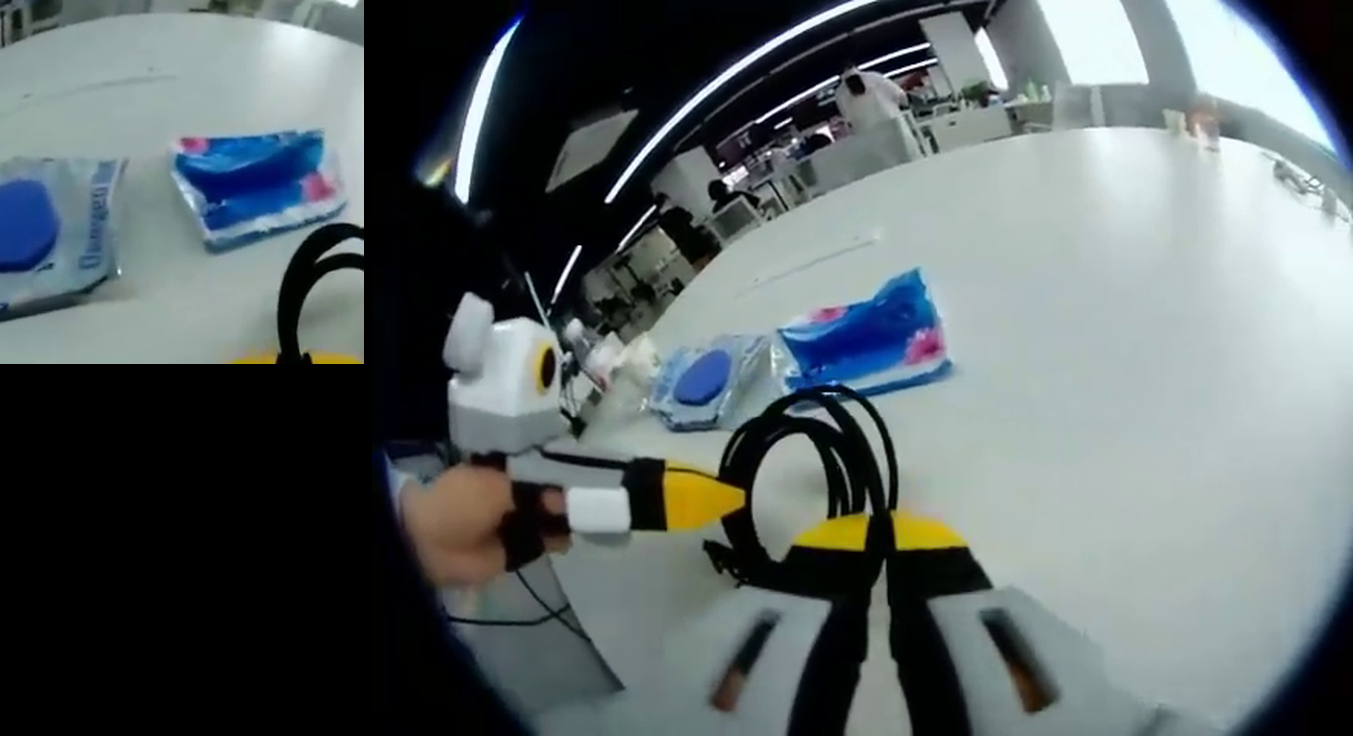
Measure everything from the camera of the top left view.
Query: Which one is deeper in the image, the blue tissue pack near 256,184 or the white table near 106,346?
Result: The more distant is the blue tissue pack.
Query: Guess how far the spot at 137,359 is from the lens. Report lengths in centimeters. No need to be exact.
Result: Looks like 13 centimeters.
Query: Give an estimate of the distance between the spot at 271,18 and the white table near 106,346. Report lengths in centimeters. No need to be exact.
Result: About 294 centimeters, straight-line.
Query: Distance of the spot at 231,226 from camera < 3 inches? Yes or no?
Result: No
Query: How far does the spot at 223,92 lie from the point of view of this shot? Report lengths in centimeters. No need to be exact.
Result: Its depth is about 34 centimeters.
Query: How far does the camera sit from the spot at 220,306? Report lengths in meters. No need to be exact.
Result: It's about 0.15 meters away.
